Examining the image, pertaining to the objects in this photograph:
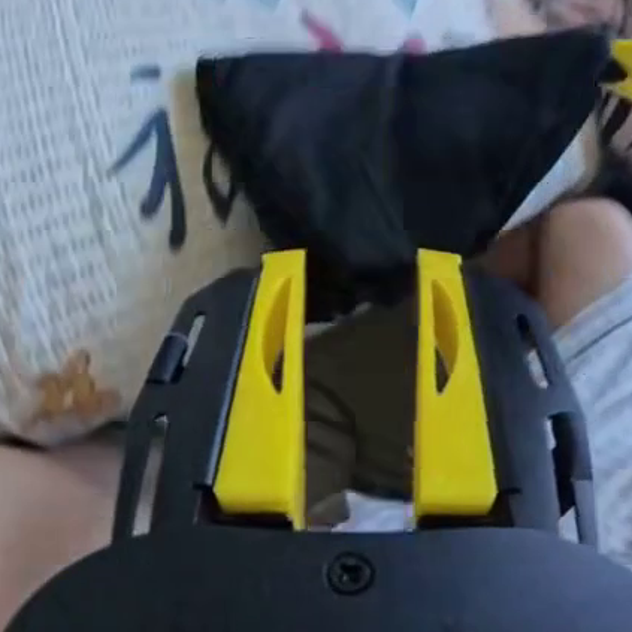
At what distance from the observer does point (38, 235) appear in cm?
18.2

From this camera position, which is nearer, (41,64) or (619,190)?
(41,64)

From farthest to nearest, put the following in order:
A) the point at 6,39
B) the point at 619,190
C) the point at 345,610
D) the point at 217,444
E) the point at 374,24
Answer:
the point at 619,190 > the point at 374,24 > the point at 6,39 > the point at 217,444 > the point at 345,610

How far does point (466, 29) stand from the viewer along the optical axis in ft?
1.241

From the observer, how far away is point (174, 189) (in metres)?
0.220

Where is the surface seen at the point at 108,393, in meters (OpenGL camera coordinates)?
(-0.116, -0.046, -0.221)

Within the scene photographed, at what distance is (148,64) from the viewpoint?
207mm

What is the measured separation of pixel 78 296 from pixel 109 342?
3.0 cm

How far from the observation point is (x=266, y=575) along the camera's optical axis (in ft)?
0.172

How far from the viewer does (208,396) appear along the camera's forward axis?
0.082m

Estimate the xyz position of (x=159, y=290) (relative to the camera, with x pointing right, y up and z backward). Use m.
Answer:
(-0.085, 0.012, -0.220)

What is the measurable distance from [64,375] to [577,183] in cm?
68.1

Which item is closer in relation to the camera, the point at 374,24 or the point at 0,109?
the point at 0,109

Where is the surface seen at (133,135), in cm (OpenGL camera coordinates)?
(-10.3, 9.5, -20.6)

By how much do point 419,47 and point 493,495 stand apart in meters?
0.395

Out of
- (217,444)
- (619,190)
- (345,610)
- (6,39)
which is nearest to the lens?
(345,610)

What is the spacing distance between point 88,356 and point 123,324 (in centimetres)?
2.6

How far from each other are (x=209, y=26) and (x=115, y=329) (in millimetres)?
196

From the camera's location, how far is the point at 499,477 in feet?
0.215

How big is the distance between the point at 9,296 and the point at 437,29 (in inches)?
16.94

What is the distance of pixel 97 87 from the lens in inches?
7.57

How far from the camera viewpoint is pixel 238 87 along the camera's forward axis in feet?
0.696

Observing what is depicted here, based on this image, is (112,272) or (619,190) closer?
(112,272)
